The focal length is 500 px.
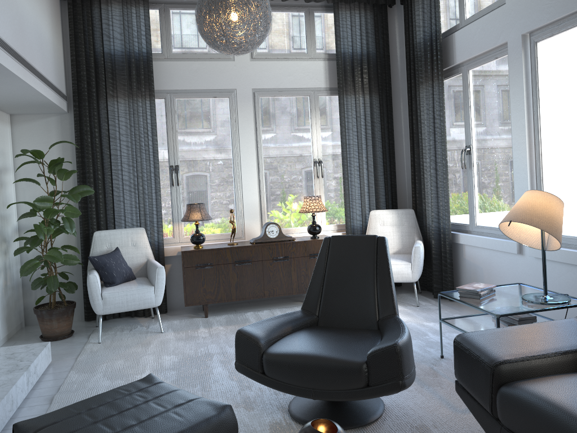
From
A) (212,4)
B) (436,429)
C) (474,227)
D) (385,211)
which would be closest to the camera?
(436,429)

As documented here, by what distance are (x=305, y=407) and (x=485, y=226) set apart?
7.98ft

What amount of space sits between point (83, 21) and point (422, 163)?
11.1 feet

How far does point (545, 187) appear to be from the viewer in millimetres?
3459

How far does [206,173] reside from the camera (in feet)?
15.9

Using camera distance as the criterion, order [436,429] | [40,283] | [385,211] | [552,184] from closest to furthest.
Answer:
[436,429] → [552,184] → [40,283] → [385,211]

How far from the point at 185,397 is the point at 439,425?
3.88 feet

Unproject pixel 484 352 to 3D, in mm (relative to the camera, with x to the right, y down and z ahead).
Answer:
(789, 627, 2007)

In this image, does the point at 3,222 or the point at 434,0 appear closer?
the point at 3,222

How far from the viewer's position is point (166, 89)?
15.5 ft

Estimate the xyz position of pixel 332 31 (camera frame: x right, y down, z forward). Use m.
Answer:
(0.45, -1.68, 5.11)

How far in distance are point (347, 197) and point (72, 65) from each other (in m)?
2.82

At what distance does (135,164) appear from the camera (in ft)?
14.9

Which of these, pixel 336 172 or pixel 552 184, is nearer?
pixel 552 184

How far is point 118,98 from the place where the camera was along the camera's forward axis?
4493 mm

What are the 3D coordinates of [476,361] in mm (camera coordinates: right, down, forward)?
(757, 663, 2010)

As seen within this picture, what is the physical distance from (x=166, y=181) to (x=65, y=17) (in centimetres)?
173

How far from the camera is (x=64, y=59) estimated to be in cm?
449

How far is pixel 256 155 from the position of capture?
194 inches

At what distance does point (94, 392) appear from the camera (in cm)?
285

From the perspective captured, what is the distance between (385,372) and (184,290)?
8.42 feet

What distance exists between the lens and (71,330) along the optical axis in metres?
4.15

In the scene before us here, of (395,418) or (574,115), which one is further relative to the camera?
(574,115)
